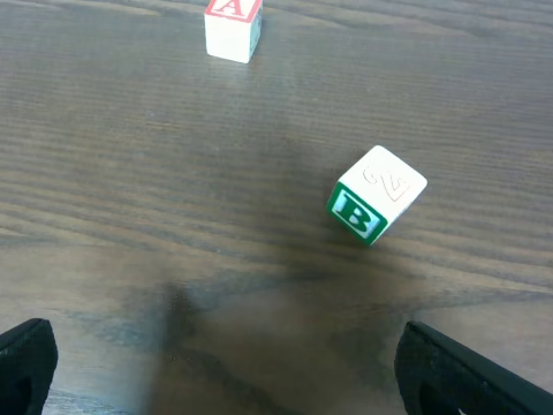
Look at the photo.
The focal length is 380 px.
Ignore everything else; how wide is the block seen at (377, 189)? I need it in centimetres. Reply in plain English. It's about 4.1 cm across.
